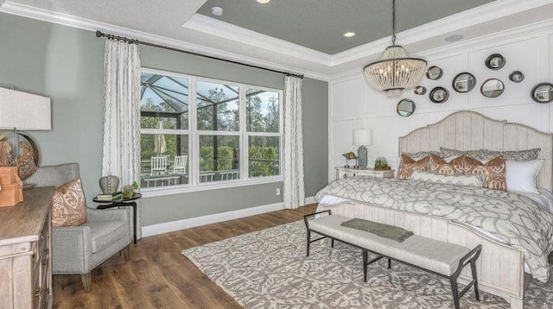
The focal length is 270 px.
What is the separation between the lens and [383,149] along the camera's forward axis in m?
5.35

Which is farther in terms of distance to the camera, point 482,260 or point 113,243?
point 113,243

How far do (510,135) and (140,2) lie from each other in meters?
4.97

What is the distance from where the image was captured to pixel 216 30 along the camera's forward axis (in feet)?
12.6

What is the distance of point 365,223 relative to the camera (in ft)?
9.23

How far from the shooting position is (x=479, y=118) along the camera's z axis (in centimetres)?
407

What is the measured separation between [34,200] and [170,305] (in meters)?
1.26

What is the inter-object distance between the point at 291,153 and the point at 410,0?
3.13 metres

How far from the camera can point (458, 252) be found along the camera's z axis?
2152 mm

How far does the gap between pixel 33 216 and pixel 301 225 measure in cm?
347

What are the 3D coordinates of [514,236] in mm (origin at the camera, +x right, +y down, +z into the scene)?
(1809, 620, 2076)

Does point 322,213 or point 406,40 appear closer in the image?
point 322,213

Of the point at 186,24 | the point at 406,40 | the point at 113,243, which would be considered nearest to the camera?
the point at 113,243

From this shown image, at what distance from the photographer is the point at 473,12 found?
3527 millimetres

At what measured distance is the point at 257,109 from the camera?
17.4 feet

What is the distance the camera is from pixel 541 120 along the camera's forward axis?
3.60 m

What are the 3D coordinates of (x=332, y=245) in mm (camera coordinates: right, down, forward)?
(679, 1111, 3330)

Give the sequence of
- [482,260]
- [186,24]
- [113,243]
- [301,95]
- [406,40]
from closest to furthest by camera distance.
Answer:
[482,260] → [113,243] → [186,24] → [406,40] → [301,95]

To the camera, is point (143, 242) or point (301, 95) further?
point (301, 95)

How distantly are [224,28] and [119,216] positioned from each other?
2.82m

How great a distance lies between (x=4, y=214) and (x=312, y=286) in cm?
222

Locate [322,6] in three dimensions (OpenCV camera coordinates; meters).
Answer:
(0.58, -1.87, 3.45)

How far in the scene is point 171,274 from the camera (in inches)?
110
